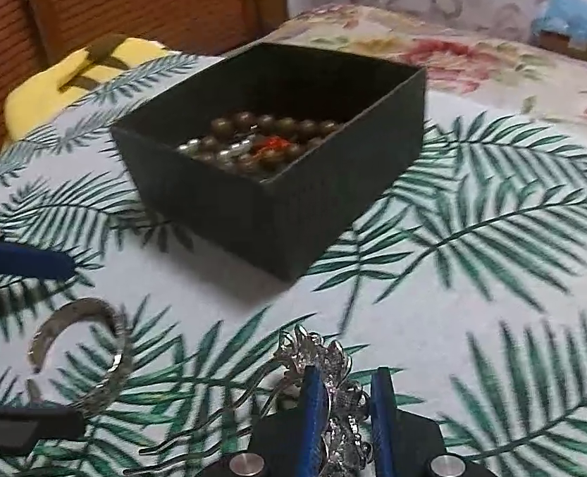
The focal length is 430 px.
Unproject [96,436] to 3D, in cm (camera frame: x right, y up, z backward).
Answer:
(-8.4, -7.9, -15.3)

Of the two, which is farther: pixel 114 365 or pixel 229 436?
pixel 114 365

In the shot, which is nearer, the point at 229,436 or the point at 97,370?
the point at 229,436

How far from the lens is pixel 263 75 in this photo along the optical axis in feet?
0.95

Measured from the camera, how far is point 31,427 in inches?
4.85

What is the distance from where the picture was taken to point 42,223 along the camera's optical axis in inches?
10.69

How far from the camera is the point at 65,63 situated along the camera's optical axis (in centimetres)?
67.1

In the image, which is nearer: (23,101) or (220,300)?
(220,300)

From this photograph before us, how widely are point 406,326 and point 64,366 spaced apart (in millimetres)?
159

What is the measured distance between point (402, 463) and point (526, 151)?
23.3cm

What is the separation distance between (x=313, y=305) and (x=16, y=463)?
15.7 cm

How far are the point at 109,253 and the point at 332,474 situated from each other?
0.583 ft

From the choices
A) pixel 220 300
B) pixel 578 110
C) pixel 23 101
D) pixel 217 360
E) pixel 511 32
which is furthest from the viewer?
pixel 511 32

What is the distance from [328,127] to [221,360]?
0.16 m

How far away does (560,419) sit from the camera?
4.98 inches

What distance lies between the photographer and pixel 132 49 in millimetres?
735

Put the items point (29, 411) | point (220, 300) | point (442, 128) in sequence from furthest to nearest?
point (442, 128) > point (220, 300) > point (29, 411)

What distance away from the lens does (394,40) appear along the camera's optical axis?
3.891ft

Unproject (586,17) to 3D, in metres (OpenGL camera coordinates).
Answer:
(1.204, 0.994, -1.369)

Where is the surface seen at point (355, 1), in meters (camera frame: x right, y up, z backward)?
(0.289, 1.260, -2.033)

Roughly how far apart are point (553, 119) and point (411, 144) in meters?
0.80

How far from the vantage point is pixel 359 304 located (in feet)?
0.59

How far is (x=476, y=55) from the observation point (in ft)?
3.52
